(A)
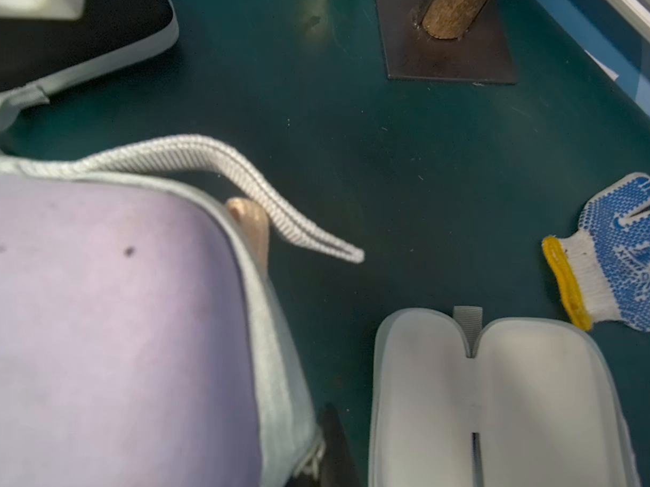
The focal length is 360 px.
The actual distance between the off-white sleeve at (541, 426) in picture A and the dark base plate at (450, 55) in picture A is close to thirty-three centimetres.
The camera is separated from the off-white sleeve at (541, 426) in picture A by twenty-five centimetres.
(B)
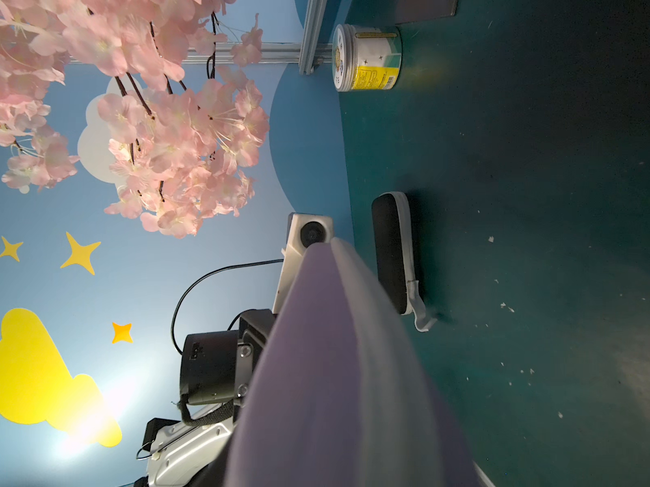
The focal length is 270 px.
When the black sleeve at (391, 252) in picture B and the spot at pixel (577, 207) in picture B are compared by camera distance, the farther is the black sleeve at (391, 252) in picture B.
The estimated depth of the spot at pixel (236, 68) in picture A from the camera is thirty-four centimetres.
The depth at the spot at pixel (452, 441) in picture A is twenty-six centimetres.
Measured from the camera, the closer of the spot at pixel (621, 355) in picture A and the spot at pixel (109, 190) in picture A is the spot at pixel (109, 190) in picture A.
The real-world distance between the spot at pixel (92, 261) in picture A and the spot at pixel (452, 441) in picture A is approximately twenty-six centimetres.
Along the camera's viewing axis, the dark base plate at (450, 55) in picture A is thirty-nine centimetres out.
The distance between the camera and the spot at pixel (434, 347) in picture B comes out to thirty-nine centimetres.
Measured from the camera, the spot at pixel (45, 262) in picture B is sixty-eight centimetres away.
